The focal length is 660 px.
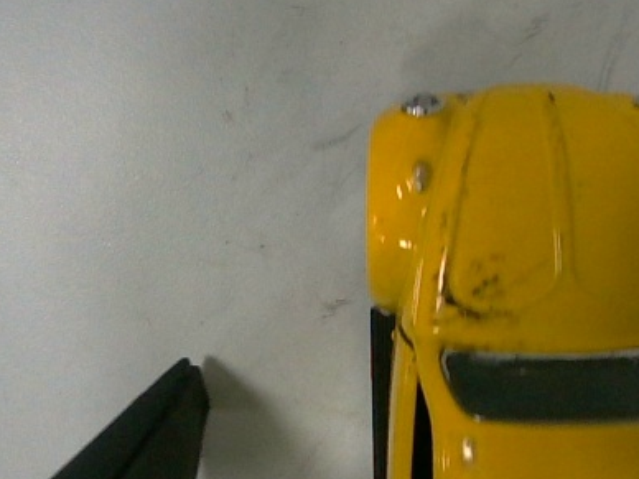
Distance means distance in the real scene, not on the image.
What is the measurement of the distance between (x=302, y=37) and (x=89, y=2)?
0.033 m

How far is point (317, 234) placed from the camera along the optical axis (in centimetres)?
10.1

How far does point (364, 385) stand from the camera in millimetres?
102

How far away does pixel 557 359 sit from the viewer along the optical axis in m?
0.071

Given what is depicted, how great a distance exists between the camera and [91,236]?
0.104m

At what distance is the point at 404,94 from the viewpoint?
0.099 metres

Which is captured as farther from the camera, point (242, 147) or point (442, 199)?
point (242, 147)

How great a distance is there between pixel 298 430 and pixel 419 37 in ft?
0.208

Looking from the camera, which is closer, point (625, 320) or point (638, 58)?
point (625, 320)

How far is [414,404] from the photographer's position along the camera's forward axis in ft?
0.244

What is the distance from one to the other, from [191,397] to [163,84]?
0.154 ft

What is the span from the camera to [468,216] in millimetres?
72

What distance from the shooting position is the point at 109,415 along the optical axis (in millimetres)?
106

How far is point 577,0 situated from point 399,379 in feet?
0.210

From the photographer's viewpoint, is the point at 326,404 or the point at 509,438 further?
the point at 326,404

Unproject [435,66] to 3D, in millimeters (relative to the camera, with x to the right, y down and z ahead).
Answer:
(18, -26, 98)

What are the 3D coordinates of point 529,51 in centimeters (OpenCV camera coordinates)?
(3.2, -2.9, 9.8)

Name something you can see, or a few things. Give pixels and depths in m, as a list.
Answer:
- toy [544, 313]: 0.071 m
